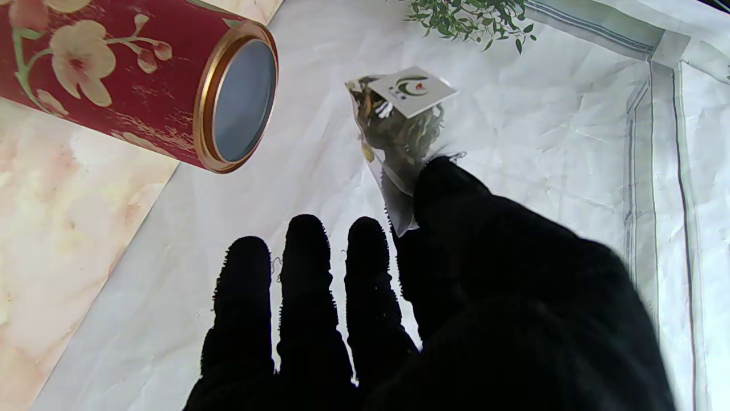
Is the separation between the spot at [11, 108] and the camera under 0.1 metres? No
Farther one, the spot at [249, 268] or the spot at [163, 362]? The spot at [163, 362] is farther.
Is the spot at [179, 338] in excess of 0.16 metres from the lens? Yes
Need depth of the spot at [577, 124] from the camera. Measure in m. Roughly 0.553 metres.
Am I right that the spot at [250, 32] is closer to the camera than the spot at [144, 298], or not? Yes
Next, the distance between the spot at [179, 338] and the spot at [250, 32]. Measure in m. About 0.337 metres, straight-line.
